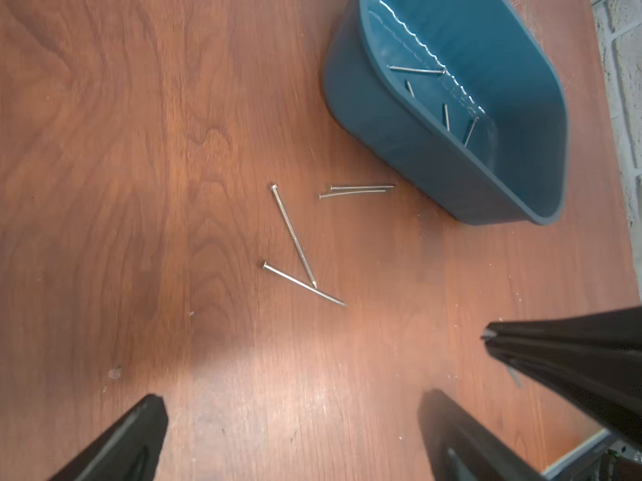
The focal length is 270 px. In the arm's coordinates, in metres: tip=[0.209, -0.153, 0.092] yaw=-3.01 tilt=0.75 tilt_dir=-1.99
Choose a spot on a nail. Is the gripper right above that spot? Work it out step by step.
Nail: at (273, 187)
Going straight down, the gripper lands at: (239, 349)
Error right in the image ≈ 0.019 m
Error up in the image ≈ 0.099 m
Image right, in the arm's axes = (cos(yaw), sin(yaw)) = (cos(-3.01), sin(-3.01)) = (-0.991, -0.131)
Image up, in the arm's axes = (-sin(yaw), cos(yaw)) = (0.131, -0.991)
Move = error right × image right + error up × image up = 0.019 × (-0.991, -0.131) + 0.099 × (0.131, -0.991) = (-0.006, -0.101) m
Goal = tip + move = (0.209, -0.153) + (-0.006, -0.101) = (0.203, -0.254) m
Distance to move = √((-0.006)² + (-0.101)²) = 0.101 m
Lined up (within 0.02 m)? 0.101 ≥ 0.02, so no
